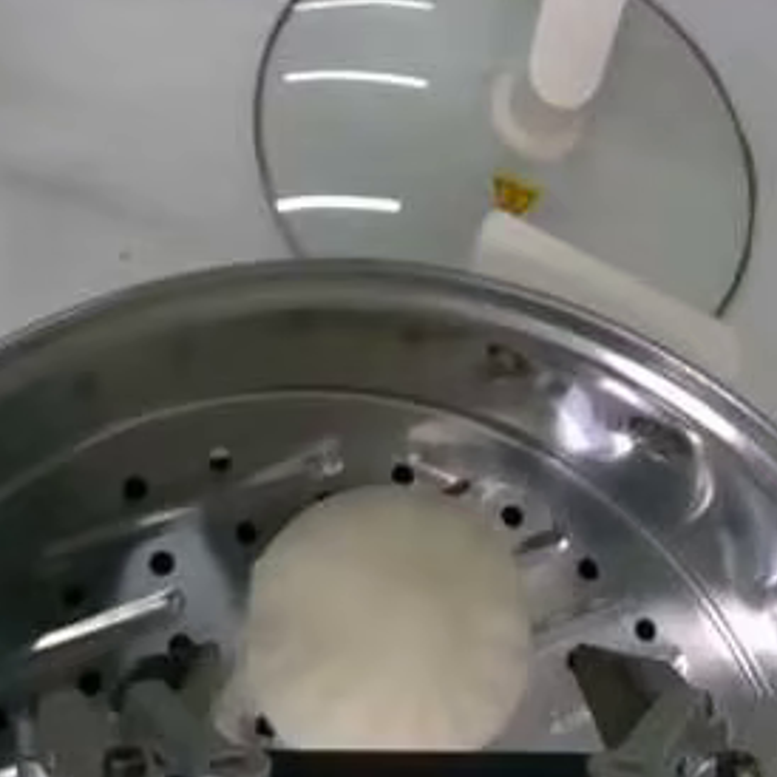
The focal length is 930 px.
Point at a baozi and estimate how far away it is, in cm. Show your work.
Location: (381, 616)
Edges: (245, 616), (531, 616)
Span in the image = 531 - 245 = 286 px
True span ≈ 7.1 cm
Distance from the camera = focal length * true span / span in the image = 930 * 7.1 / 286 = 23.1 cm
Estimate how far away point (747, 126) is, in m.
0.544
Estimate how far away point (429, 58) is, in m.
0.515
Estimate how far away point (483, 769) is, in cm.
13.3
